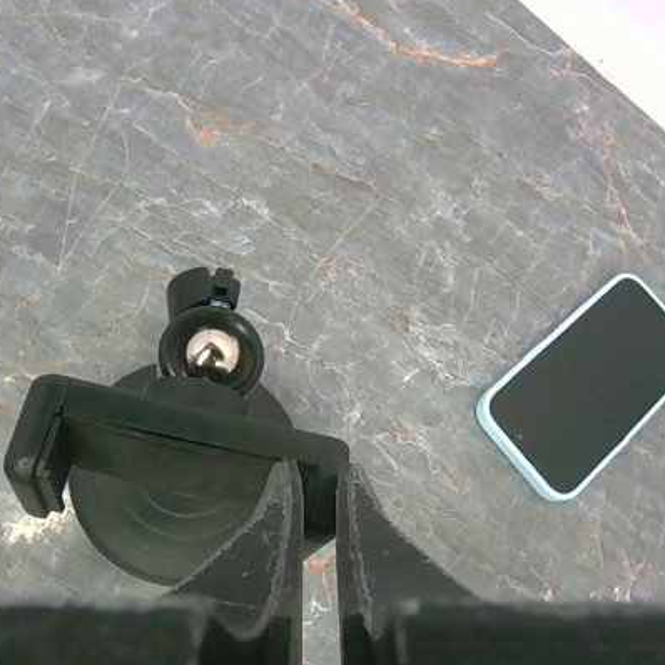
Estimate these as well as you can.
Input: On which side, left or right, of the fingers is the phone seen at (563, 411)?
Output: From what I can see, right.
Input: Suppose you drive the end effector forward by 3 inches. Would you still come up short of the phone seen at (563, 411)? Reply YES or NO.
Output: YES
